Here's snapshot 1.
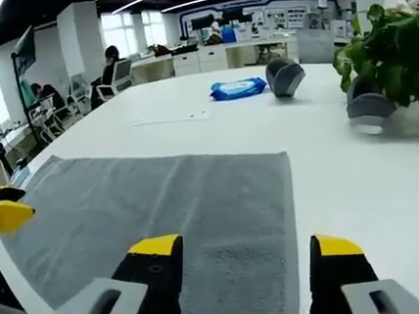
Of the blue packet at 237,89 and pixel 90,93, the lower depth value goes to the blue packet at 237,89.
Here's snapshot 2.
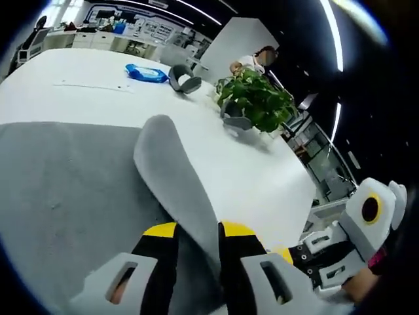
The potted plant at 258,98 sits 1.7ft from the camera.
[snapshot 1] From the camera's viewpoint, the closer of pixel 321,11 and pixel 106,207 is pixel 106,207.
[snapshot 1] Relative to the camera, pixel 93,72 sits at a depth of 12.4ft.
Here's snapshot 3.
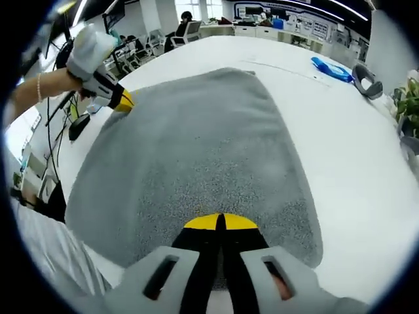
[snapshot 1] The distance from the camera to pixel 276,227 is 0.7ft.
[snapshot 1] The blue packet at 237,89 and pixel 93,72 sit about 14.5ft from each other.
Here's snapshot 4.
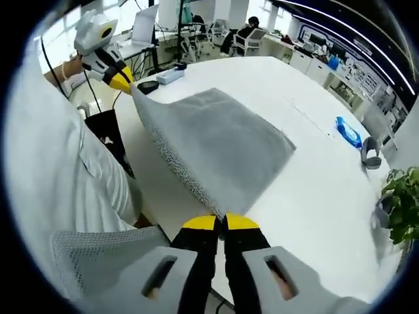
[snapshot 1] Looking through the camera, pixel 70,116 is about 9.7ft away.
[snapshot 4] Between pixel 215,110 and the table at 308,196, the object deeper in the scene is pixel 215,110.
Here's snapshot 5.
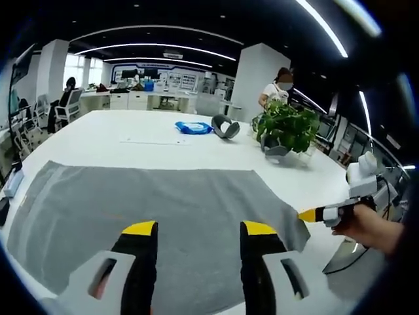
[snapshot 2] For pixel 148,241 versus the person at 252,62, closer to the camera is pixel 148,241.
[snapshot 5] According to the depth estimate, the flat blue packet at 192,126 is 2.3ft from the camera.
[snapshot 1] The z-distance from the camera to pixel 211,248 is 0.7ft.
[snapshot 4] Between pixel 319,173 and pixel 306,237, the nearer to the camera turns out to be pixel 306,237.
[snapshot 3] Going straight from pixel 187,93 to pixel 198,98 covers 0.1ft.
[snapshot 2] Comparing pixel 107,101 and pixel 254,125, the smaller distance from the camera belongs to pixel 107,101.
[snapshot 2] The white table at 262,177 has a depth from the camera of 1.4ft.
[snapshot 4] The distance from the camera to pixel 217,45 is 10.2ft.
